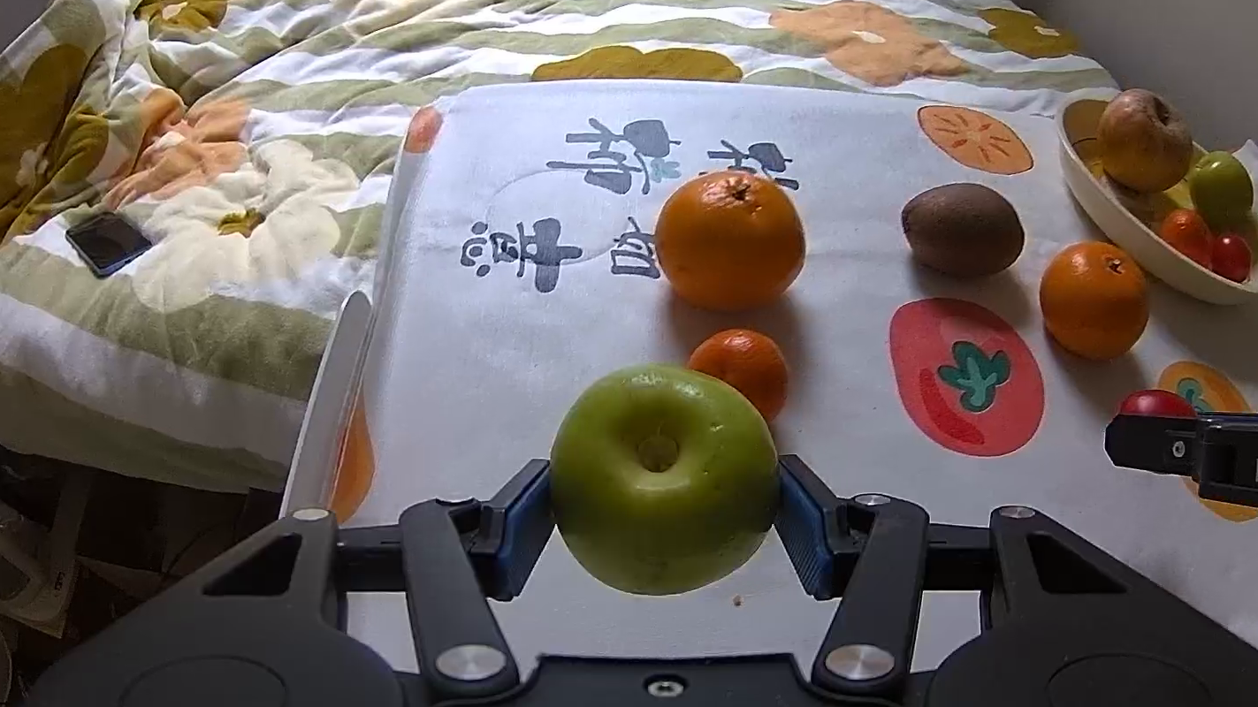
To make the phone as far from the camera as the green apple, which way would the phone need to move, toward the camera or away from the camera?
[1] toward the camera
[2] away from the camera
[1] toward the camera
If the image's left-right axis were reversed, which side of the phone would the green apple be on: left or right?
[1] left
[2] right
[1] left
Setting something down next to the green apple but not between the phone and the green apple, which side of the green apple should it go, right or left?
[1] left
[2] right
[2] right
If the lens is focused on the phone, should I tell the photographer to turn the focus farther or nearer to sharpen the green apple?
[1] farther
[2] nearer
[2] nearer
